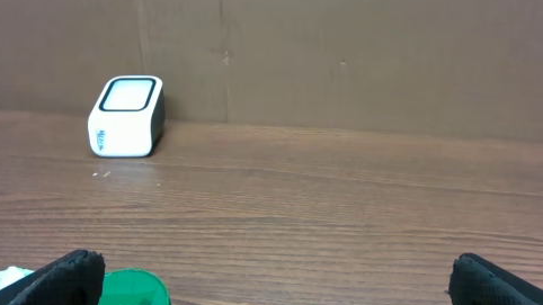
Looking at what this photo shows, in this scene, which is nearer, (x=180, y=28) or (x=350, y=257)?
(x=350, y=257)

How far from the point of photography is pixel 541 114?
22.10 inches

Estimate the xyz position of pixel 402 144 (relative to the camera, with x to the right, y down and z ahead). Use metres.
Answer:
(0.208, -0.013, 0.575)

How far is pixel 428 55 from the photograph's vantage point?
0.547 meters

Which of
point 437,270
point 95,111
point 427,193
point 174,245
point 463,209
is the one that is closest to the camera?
point 437,270

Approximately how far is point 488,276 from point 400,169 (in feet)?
1.467

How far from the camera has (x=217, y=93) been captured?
63.2cm

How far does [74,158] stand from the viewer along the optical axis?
1.768 ft

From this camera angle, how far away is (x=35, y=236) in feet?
1.268

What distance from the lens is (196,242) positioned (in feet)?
1.242

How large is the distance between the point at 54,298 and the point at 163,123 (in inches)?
21.84

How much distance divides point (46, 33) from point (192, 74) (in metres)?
0.268

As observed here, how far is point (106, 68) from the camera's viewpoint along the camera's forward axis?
64.4 centimetres

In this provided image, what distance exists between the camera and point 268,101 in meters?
0.623

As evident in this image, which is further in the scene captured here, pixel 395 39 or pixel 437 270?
pixel 395 39

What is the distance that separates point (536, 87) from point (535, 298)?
607mm

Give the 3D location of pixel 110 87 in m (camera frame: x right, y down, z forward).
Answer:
(-0.248, -0.101, 0.564)

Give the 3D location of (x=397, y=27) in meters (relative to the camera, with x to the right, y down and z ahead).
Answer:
(0.188, -0.187, 0.536)

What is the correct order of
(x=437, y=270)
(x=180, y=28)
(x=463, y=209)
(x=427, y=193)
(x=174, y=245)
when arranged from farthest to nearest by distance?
(x=180, y=28)
(x=427, y=193)
(x=463, y=209)
(x=174, y=245)
(x=437, y=270)

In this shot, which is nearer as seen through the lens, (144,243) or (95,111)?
(144,243)

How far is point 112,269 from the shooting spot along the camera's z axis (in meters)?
0.346

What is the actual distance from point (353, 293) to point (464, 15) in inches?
16.89

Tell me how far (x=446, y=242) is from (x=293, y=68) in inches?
13.63
